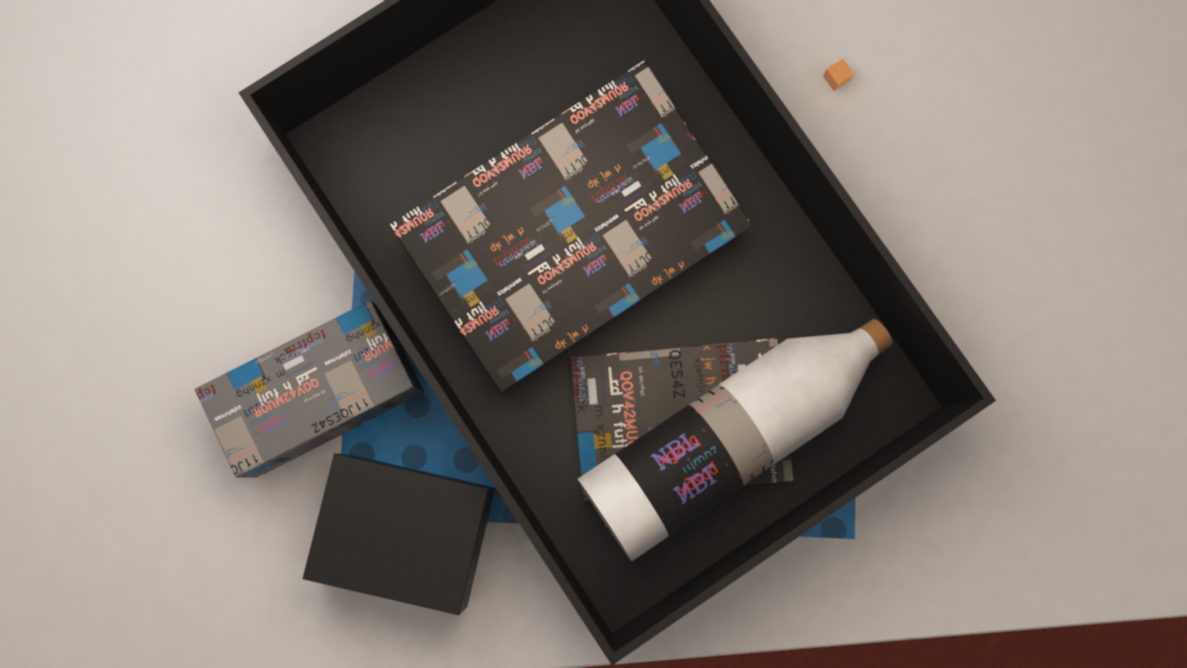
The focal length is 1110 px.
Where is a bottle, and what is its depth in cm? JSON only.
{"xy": [729, 436], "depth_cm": 97.4}
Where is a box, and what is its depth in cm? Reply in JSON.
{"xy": [571, 225], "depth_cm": 103.3}
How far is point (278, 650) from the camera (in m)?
1.053
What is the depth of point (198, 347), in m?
1.089
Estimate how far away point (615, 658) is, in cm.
93.5
